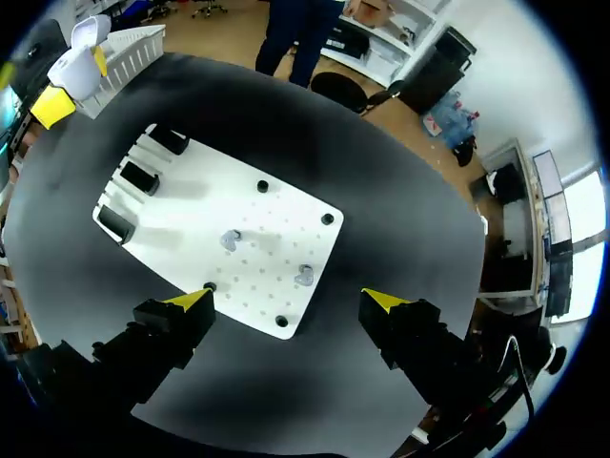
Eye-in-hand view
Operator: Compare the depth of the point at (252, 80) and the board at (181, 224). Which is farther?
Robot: The point at (252, 80) is more distant.
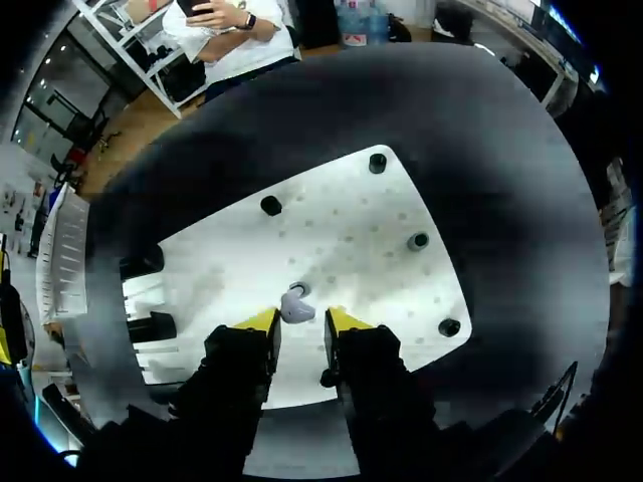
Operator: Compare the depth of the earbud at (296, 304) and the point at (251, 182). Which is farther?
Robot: The point at (251, 182) is more distant.
